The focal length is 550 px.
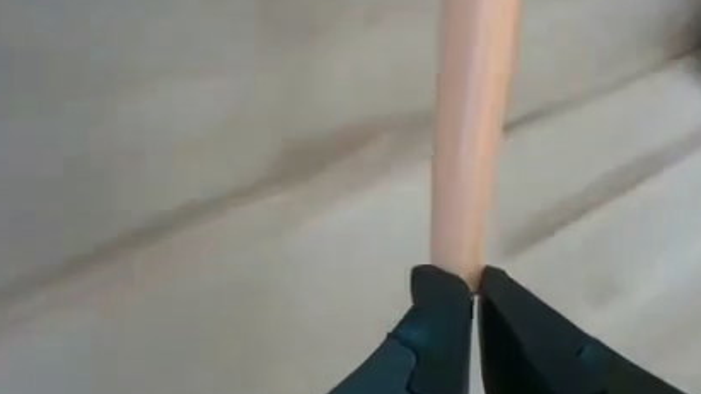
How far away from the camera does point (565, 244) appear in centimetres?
21.0

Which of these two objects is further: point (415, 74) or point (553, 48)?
point (553, 48)

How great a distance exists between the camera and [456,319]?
7.9 centimetres

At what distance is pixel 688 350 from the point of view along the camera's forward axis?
0.230 meters

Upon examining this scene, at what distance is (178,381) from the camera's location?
15.5 centimetres

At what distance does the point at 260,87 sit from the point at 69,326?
0.082m

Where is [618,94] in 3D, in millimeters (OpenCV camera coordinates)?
(118, -45, 230)

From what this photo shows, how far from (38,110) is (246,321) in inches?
3.02

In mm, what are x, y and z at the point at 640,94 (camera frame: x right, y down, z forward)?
(132, -47, 236)

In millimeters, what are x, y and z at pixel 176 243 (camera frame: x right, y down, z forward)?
(-47, 13, 159)

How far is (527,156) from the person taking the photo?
8.18 inches

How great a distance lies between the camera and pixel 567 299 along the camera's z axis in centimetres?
20.7

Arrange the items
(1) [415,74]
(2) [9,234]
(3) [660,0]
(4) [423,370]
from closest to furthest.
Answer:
(4) [423,370]
(2) [9,234]
(1) [415,74]
(3) [660,0]

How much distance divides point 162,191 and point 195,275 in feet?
0.081

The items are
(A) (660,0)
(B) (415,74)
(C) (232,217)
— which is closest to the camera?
(C) (232,217)

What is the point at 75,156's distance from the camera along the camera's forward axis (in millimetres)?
152

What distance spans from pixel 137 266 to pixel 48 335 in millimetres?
25

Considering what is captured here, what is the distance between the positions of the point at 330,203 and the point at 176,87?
0.055 meters

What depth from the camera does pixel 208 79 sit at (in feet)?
0.546

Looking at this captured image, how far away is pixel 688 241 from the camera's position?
0.780 ft

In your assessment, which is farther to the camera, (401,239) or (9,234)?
(401,239)

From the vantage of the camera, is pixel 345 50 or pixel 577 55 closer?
pixel 345 50

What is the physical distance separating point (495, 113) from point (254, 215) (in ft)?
0.279
